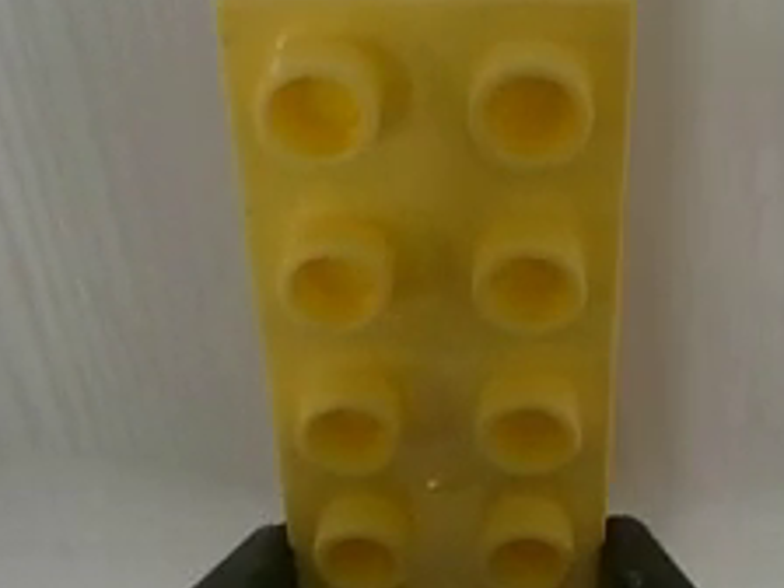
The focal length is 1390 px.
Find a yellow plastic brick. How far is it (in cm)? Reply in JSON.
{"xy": [432, 99], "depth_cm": 10.3}
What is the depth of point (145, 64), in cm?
13.2
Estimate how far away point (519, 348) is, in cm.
11.7
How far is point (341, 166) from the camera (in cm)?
10.7
